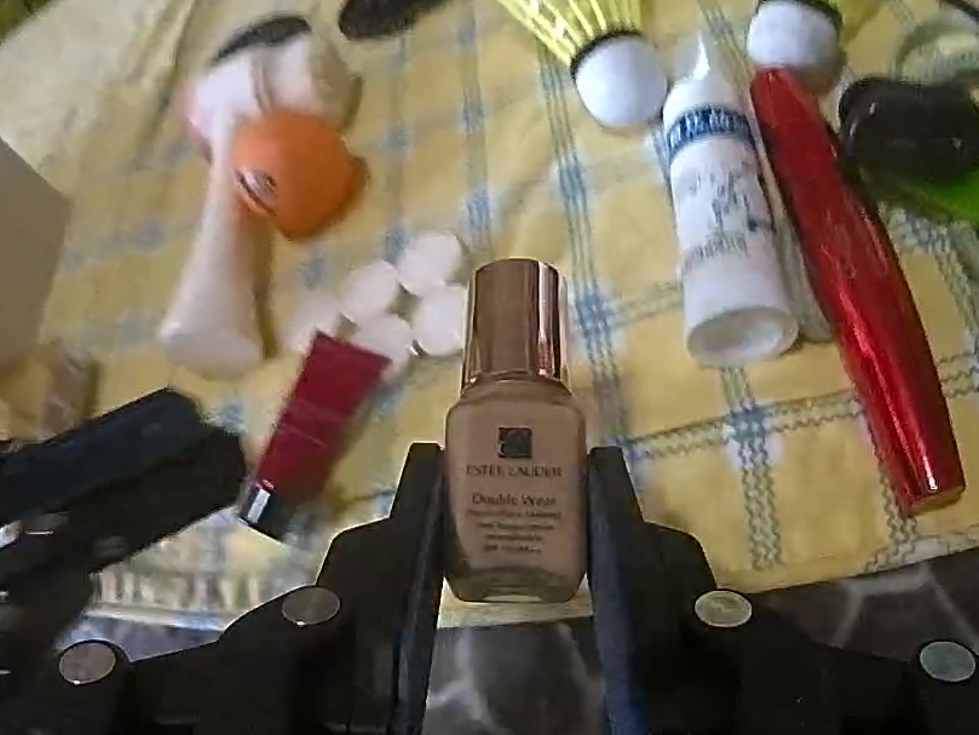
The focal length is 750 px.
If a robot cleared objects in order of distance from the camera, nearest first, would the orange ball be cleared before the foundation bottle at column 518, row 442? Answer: No.
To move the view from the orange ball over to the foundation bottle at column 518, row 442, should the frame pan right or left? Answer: Right.
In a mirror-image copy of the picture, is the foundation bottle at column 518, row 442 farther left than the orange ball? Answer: Yes.
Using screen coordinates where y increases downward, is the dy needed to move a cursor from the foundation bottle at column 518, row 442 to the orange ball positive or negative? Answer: Negative.
